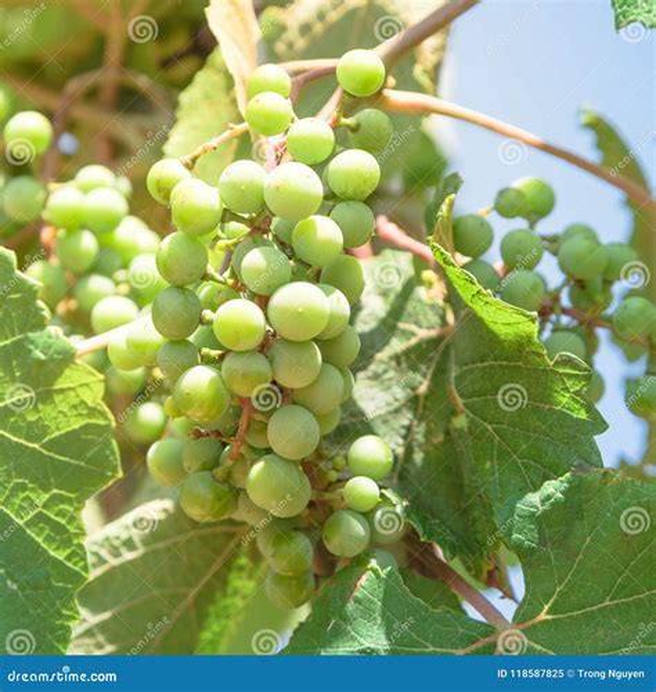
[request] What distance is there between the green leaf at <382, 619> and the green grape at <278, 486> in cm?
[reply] It's about 4.4 cm.
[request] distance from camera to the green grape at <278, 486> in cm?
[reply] 39.8 cm, roughly.
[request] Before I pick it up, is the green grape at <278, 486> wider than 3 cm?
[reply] No.
